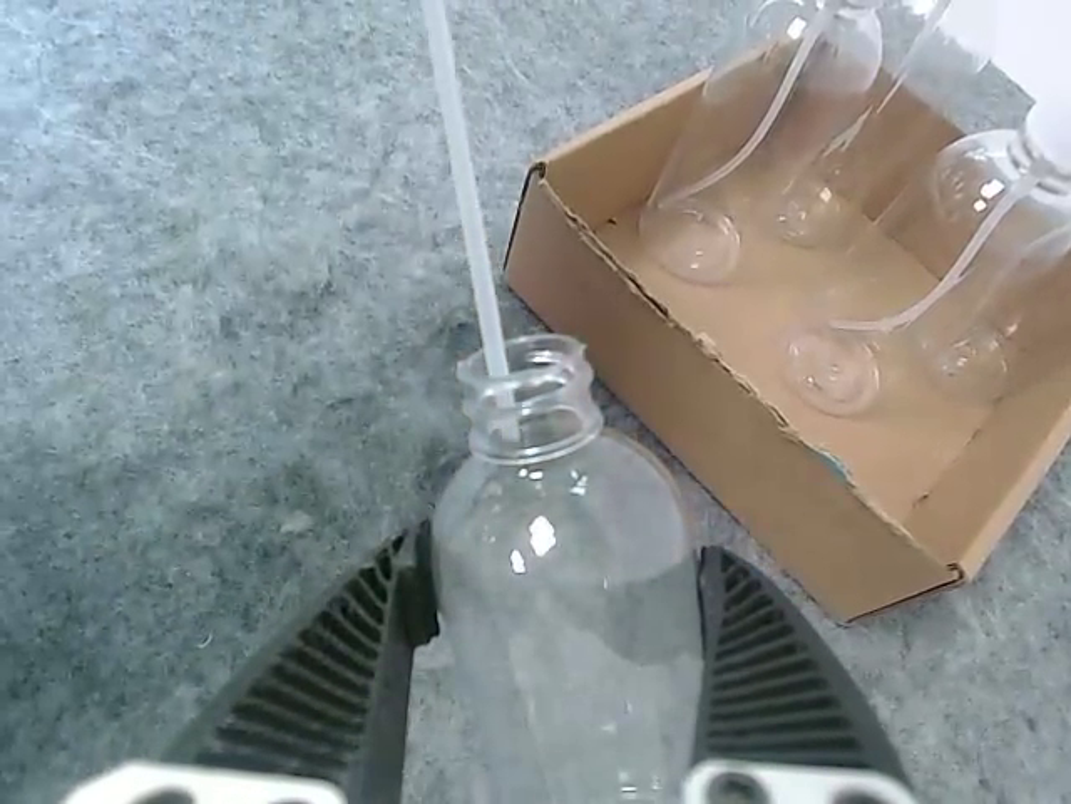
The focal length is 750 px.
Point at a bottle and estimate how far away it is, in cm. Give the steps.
Pixel: (563, 553)
Edge pixels: (435, 582), (693, 561)
Apparent size = √((693 - 435)² + (582 - 561)²) = 259 px
Actual size ≈ 4.3 cm
Depth = focal length · actual size / apparent size = 750 · 4.3 / 259 = 12.5 cm
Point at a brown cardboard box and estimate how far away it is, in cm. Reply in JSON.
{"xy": [872, 473], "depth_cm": 26.3}
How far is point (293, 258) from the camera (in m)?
0.24
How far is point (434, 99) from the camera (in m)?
0.29
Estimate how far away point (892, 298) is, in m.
0.31
